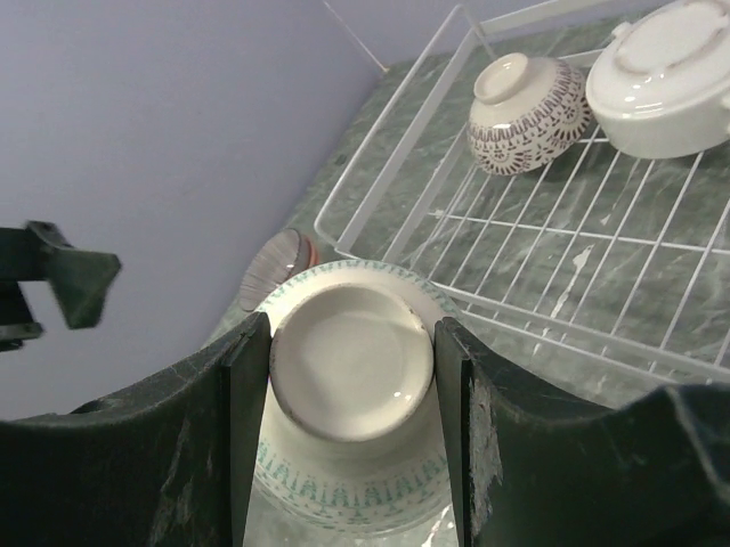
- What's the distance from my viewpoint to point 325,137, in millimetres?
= 791
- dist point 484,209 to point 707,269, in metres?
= 0.205
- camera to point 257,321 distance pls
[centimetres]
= 13.2
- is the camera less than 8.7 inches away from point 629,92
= No.
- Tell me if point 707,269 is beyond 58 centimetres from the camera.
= No.
